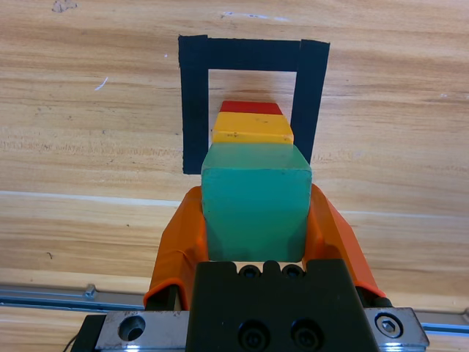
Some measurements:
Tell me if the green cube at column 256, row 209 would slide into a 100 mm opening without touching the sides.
yes
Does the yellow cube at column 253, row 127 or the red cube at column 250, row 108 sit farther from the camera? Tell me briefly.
Probably the red cube.
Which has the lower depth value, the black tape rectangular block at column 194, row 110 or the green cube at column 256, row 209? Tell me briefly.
Going with the green cube.
